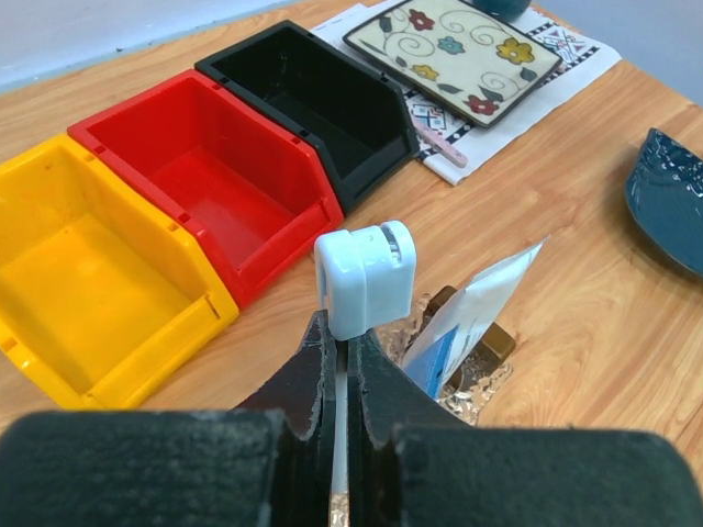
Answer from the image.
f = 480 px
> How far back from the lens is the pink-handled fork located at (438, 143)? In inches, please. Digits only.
19.9
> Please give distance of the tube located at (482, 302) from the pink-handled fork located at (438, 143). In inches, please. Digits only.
12.9
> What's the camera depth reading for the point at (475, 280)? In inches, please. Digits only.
7.6
